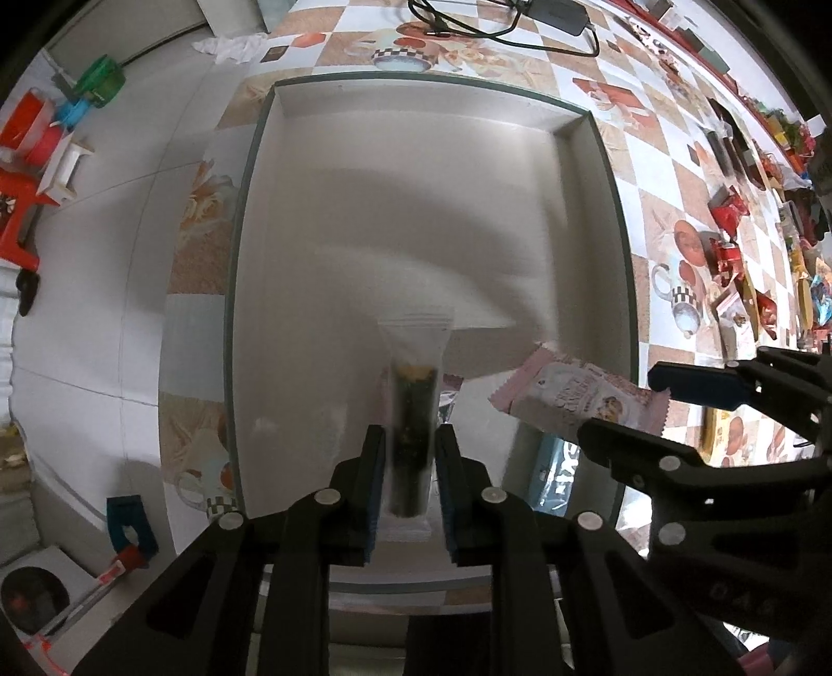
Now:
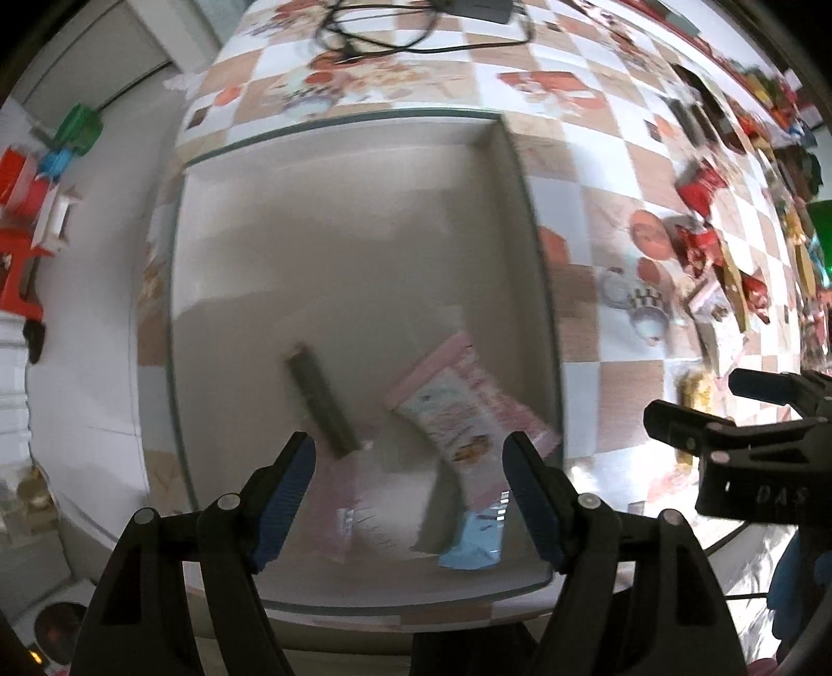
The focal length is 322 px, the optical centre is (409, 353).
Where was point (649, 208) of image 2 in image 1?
[689, 220]
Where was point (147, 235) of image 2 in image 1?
[202, 156]
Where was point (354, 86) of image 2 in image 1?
[445, 57]
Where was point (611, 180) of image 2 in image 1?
[661, 189]
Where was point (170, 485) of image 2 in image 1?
[191, 438]
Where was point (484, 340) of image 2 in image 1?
[564, 307]
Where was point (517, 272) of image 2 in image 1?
[593, 251]
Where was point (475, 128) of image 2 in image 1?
[565, 118]
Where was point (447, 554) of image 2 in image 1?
hidden
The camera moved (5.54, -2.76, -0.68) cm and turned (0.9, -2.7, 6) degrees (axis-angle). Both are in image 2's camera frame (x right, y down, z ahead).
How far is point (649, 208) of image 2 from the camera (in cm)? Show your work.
In image 1: (689, 220)
Lens distortion: too large to triangulate
Depth by eye ~ 18.6 cm
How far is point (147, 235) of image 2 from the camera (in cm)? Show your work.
In image 1: (202, 156)
Lens distortion: too large to triangulate
Depth by eye ~ 17.9 cm
